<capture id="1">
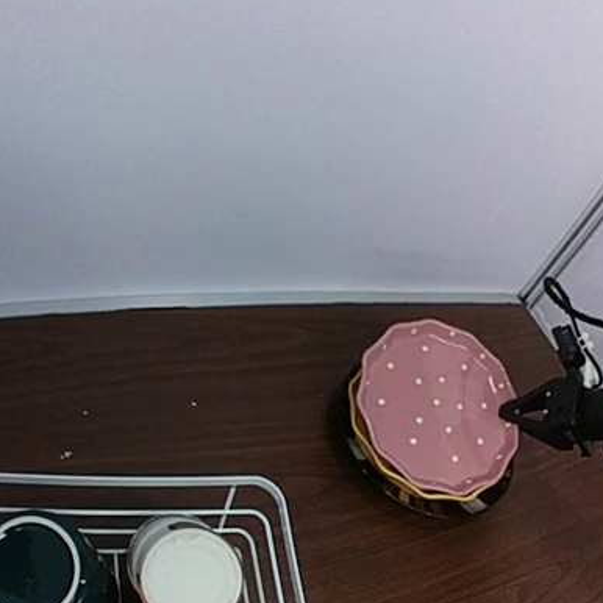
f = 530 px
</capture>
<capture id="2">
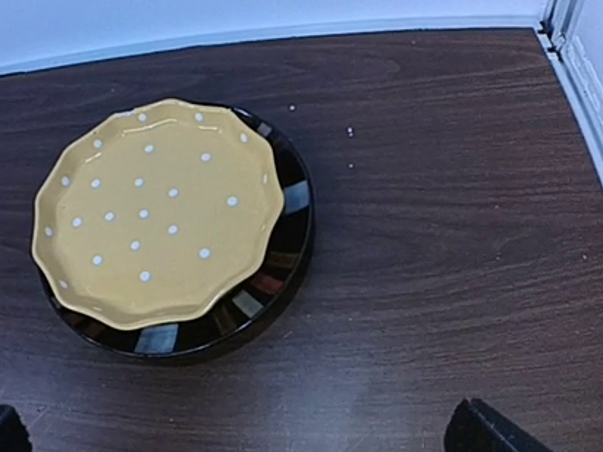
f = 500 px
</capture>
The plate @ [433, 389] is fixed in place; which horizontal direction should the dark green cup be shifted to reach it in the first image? right
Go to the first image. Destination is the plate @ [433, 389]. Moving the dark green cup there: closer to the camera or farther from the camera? farther
